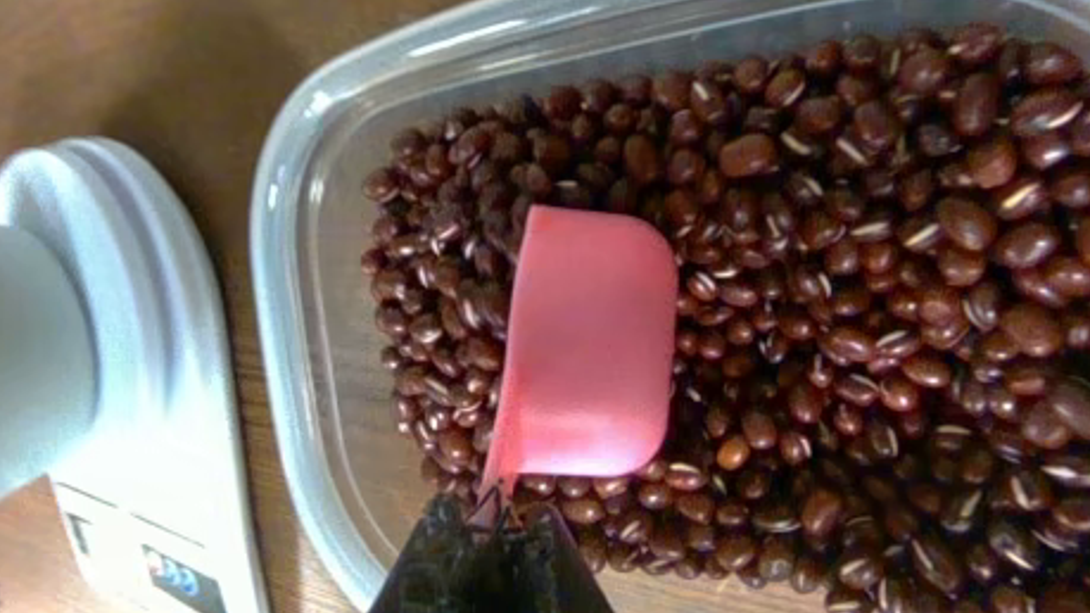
Tell me the actual length of the pink scoop.
A: 8 cm
B: 4 cm
B
I'm wondering whether the pink scoop is less wide than 5 cm.
A: No
B: Yes
B
Which is nearer to us in this shot, the pink scoop or the scale?
A: the pink scoop
B: the scale
A
